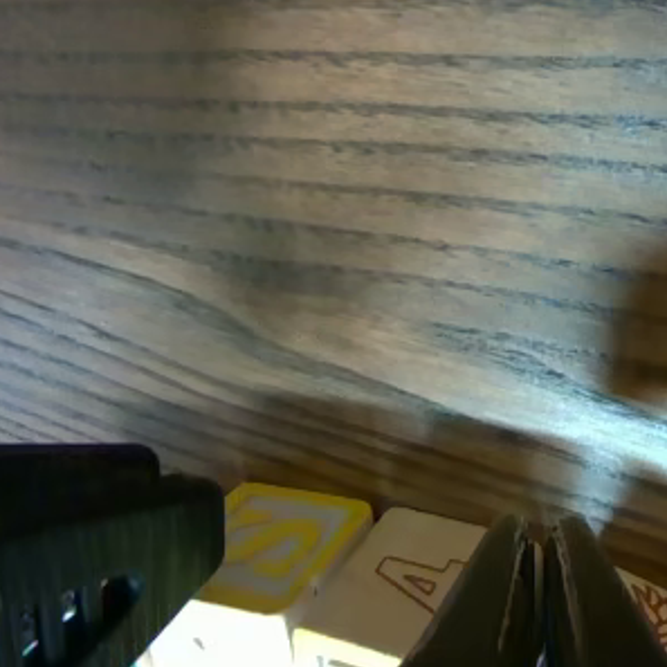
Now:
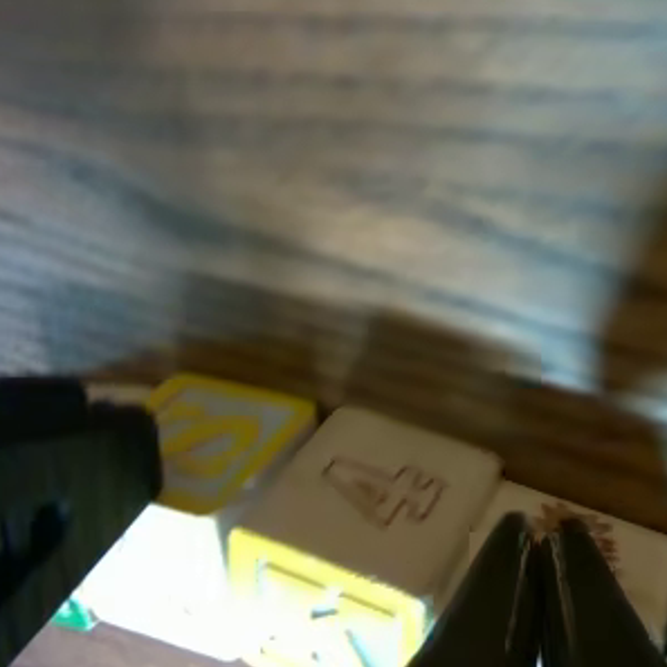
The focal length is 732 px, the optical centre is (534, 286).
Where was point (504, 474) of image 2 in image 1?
hidden
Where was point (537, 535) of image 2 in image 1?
on the gripper
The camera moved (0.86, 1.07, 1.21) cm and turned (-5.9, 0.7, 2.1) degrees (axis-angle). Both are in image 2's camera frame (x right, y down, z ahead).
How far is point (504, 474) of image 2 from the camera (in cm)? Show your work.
Same point in image 1: hidden, so can't triangulate
Depth by eye ~ 12.0 cm
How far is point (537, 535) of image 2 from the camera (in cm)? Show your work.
Same point in image 1: it moves with the camera, so can't triangulate
Depth by eye ~ 11.6 cm
